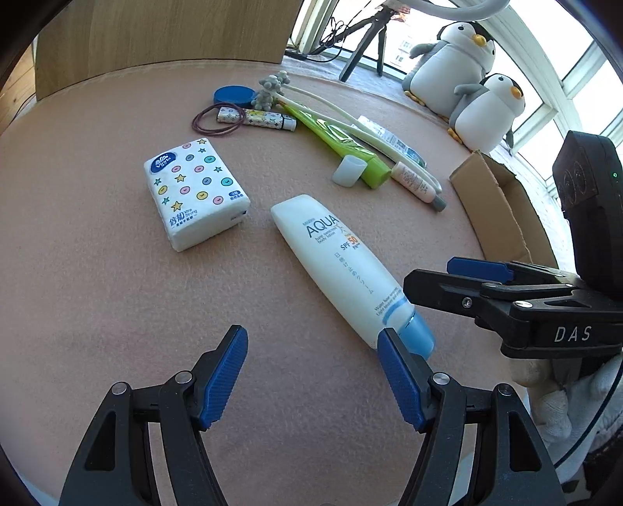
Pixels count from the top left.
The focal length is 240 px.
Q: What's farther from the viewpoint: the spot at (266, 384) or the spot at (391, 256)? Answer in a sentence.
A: In this photo, of the spot at (266, 384) and the spot at (391, 256), the more distant one is the spot at (391, 256).
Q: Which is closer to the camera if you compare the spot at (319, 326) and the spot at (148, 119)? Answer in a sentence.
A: Between the spot at (319, 326) and the spot at (148, 119), the one that comes first in depth is the spot at (319, 326).
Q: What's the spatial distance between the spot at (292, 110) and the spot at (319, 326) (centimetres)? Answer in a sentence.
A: The spot at (292, 110) and the spot at (319, 326) are 21.7 centimeters apart.
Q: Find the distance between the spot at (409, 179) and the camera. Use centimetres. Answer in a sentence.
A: Along the camera's viewing axis, the spot at (409, 179) is 22.7 centimeters out.
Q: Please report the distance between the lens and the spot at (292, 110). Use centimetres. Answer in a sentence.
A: Relative to the camera, the spot at (292, 110) sits at a depth of 21.7 centimeters.
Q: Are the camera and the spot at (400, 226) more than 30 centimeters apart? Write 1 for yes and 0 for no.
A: 0
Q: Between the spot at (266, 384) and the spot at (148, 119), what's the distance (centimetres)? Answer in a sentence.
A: Taking depth into account, the spot at (266, 384) and the spot at (148, 119) are 27.5 centimeters apart.
